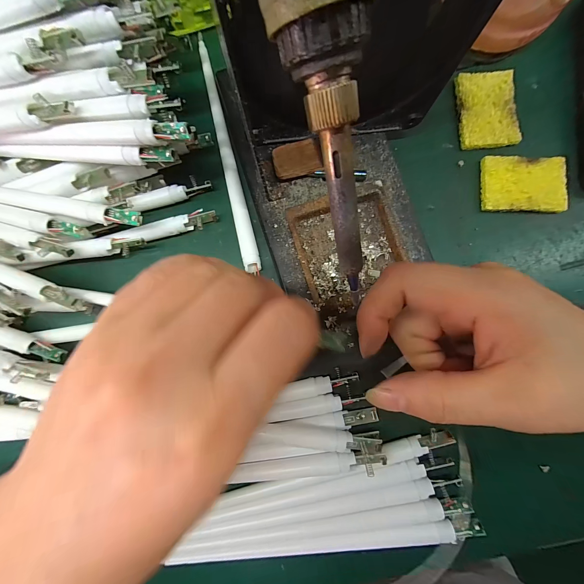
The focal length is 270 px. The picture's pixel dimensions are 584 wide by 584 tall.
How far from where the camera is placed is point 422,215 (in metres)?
0.191

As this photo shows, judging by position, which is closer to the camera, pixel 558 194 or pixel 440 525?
pixel 440 525

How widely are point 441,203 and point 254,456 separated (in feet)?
0.685

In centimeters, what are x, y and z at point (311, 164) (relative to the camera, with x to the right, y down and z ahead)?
(1.3, -8.4, 17.5)

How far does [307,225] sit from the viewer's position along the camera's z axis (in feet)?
0.614

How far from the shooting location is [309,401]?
0.170 metres

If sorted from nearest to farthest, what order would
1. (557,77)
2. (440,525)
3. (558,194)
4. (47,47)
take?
(47,47)
(440,525)
(558,194)
(557,77)

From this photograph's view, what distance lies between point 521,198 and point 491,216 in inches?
0.82

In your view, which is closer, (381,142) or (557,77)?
(381,142)

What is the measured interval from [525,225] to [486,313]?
0.136 meters

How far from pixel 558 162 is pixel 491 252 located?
3.05 inches

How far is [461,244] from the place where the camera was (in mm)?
188

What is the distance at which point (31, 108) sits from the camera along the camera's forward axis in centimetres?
13.8

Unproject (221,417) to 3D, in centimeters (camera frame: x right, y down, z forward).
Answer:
(-1.9, 3.3, 7.0)

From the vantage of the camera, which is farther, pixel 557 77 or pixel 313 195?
pixel 557 77

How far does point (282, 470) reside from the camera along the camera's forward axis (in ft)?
0.535

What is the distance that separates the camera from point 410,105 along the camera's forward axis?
168 millimetres

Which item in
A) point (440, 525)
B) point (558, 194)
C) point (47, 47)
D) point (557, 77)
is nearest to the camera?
point (47, 47)

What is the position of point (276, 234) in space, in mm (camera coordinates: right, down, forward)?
(-10, -39, 179)

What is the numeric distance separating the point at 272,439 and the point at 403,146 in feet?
0.723

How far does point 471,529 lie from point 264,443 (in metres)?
0.138

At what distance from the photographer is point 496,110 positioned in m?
0.192

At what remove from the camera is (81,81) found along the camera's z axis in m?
0.137
